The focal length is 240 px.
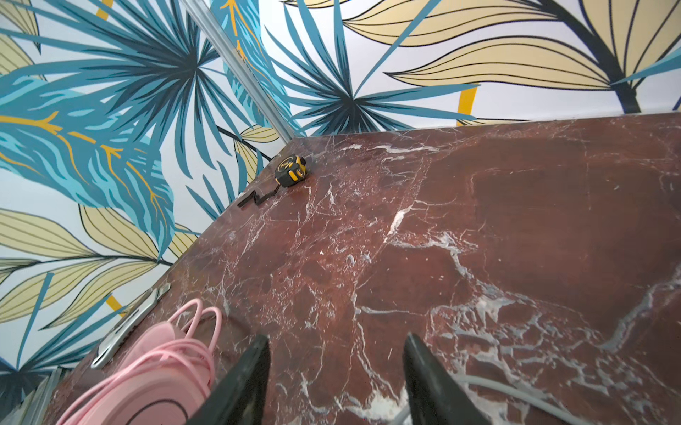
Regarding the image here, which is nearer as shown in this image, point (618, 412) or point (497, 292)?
point (618, 412)

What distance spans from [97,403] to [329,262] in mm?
219

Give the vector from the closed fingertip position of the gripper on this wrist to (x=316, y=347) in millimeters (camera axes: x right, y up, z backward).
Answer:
(-16, -75, -135)

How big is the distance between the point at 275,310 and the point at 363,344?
12.7 cm

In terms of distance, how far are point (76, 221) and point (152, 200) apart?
0.132m

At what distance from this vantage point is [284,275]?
32.2cm

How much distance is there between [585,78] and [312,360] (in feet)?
1.223

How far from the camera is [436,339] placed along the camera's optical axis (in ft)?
0.598

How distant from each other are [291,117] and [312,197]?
35.0 centimetres

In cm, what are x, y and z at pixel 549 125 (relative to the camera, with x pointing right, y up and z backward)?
(22.7, 8.1, -25.2)

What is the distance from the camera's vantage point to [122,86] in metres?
0.504

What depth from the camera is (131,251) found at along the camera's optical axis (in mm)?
558

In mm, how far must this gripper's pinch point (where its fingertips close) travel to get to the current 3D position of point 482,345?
131

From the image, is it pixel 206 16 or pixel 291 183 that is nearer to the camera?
pixel 291 183

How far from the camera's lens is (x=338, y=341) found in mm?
222

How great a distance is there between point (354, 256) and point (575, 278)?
18.1 cm

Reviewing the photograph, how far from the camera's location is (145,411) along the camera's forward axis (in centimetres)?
18.8

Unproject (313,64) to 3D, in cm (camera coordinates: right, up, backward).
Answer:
(-4.1, 26.3, -46.8)

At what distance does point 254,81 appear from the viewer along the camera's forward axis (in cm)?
64.2

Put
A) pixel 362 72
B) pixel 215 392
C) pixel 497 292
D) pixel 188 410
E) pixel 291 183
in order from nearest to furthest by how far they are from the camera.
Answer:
pixel 215 392 < pixel 497 292 < pixel 188 410 < pixel 362 72 < pixel 291 183

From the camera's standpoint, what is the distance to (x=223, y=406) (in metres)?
0.062

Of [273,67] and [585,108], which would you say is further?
[273,67]

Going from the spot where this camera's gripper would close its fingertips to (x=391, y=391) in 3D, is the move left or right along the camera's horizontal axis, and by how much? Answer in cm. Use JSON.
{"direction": "right", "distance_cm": 4.3}

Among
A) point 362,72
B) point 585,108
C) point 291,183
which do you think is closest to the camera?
point 585,108

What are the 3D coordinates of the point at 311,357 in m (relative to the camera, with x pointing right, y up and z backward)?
(-0.021, -0.132, -0.226)

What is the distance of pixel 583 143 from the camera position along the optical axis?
0.220 meters

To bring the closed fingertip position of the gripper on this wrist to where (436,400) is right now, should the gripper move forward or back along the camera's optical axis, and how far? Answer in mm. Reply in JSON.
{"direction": "back", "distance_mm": 29}
